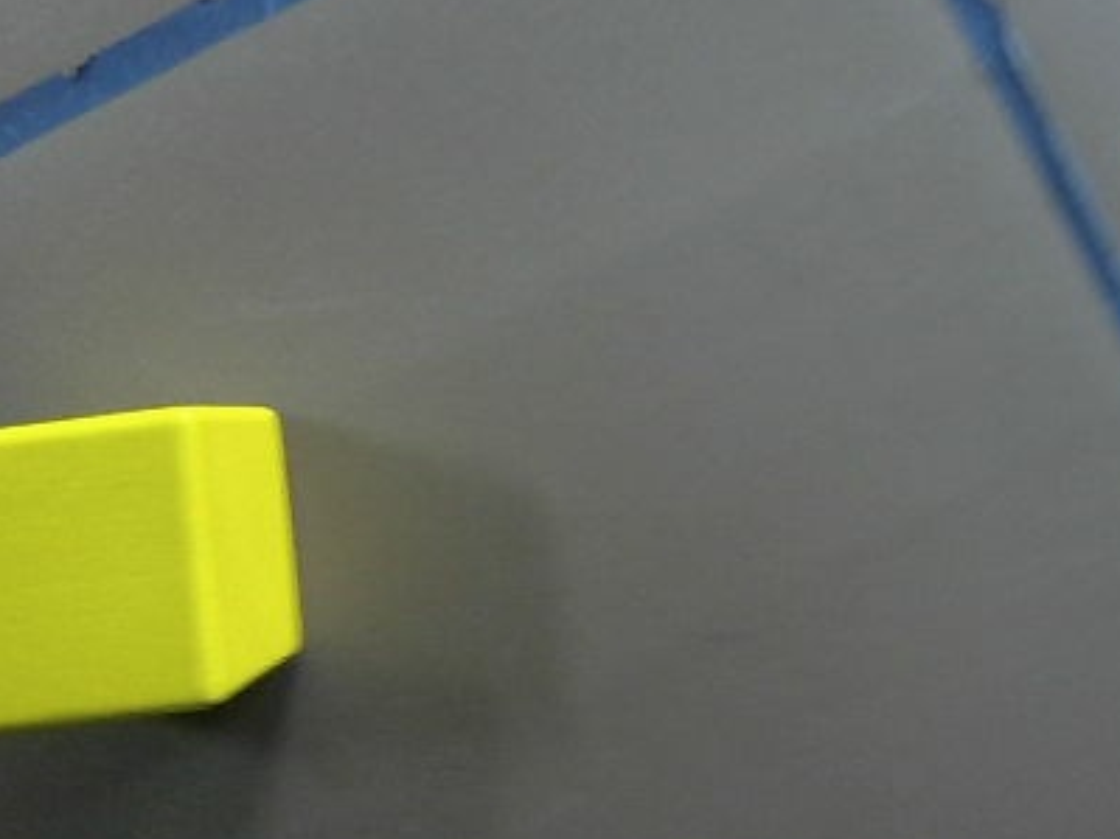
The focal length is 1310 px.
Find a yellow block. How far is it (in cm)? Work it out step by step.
Pixel: (91, 565)
Edges: (77, 418), (110, 713)
Size in the image = sqrt((110 - 77)^2 + (713 - 418)^2) = 297 px
True size ≈ 4.8 cm
Distance from the camera = focal length * true size / size in the image = 1310 * 4.8 / 297 = 21.2 cm
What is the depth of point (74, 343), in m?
0.258
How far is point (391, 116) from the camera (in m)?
0.262
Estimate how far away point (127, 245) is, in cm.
25.9
